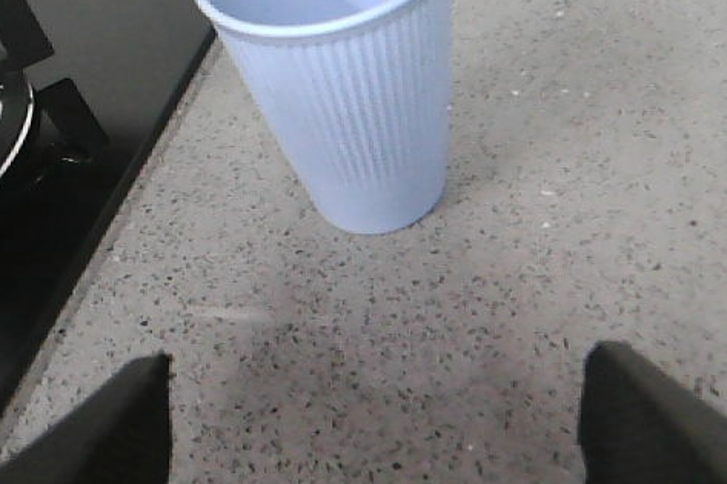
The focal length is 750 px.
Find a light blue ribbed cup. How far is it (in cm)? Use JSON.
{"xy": [335, 62], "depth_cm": 21.6}
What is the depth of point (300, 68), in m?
0.217
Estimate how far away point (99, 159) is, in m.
0.345
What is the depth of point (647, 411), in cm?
9.4
